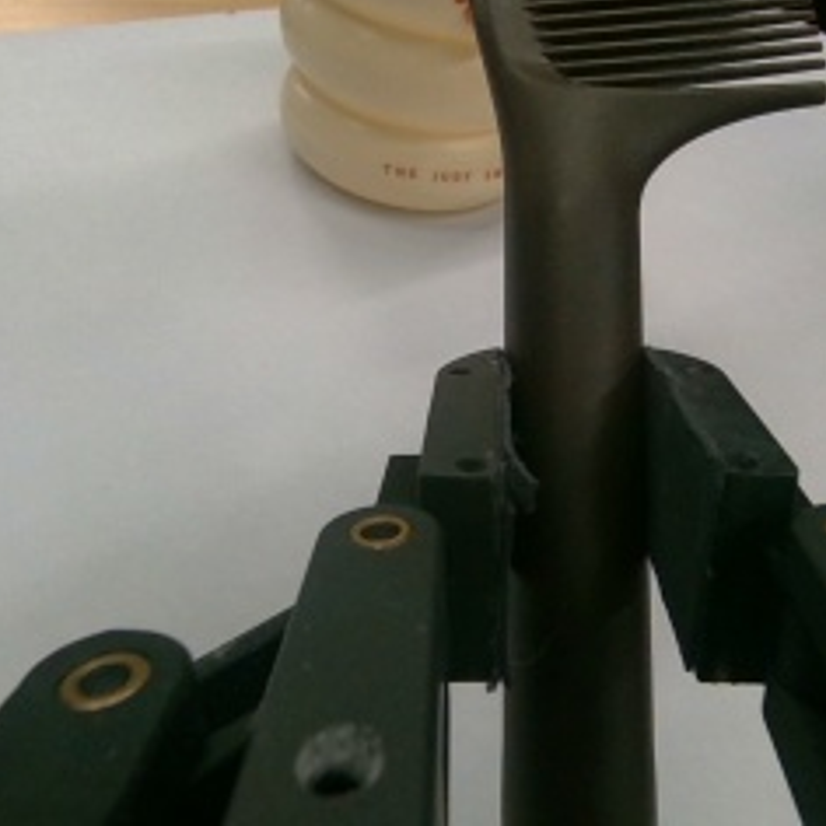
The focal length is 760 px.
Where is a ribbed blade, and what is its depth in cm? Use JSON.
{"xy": [635, 36], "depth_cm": 9.7}
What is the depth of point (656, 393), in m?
0.087
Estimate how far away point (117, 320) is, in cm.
22.2
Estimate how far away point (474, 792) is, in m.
0.154
